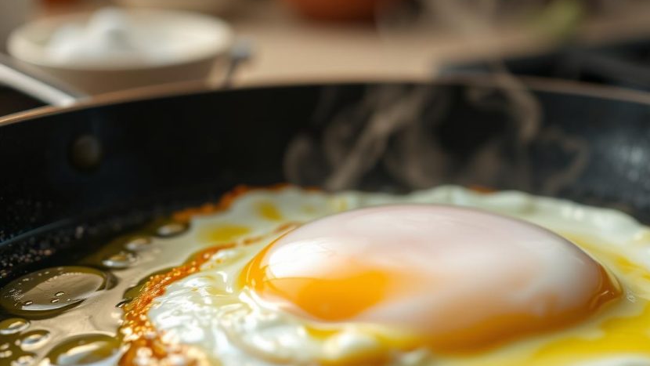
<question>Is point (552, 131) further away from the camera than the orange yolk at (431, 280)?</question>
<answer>yep</answer>
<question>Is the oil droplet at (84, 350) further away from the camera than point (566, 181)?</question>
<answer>nope</answer>
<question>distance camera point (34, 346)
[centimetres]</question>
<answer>14.9 cm</answer>
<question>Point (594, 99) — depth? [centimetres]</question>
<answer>19.2 cm</answer>
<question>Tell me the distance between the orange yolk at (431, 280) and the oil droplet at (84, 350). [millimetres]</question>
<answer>41 mm</answer>
